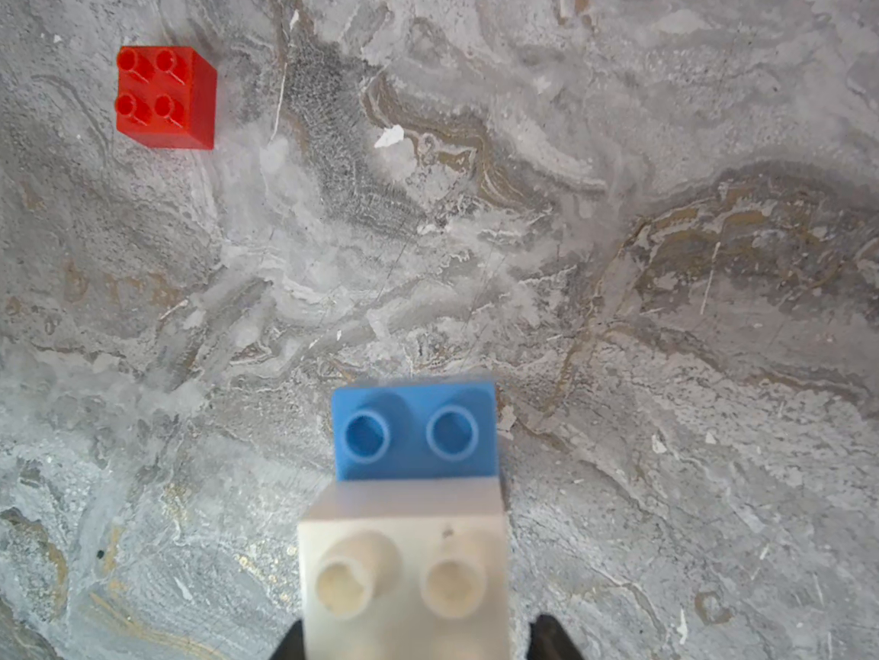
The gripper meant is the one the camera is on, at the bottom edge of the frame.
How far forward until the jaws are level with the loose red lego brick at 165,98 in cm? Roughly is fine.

~16 cm

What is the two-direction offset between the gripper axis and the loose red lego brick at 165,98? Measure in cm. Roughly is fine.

11 cm to the left, 8 cm up

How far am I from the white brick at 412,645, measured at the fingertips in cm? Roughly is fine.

~2 cm

